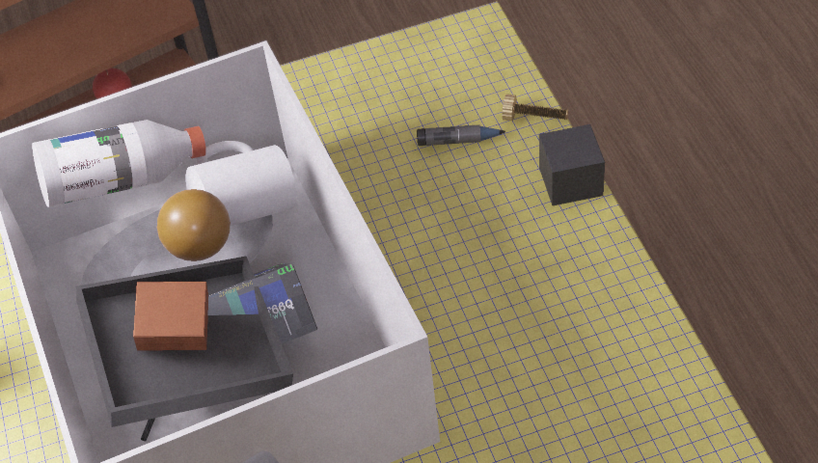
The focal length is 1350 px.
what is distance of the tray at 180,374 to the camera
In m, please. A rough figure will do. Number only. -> 1.2
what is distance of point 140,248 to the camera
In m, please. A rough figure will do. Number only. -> 1.4
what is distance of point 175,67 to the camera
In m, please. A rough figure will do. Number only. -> 2.5
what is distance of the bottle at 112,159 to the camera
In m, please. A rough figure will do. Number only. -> 1.3
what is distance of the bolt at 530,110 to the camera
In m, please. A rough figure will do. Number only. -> 1.5
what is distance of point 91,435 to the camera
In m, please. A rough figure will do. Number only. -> 1.3
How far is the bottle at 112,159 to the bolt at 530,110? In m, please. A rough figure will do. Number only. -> 0.5
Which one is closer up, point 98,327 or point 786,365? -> point 98,327
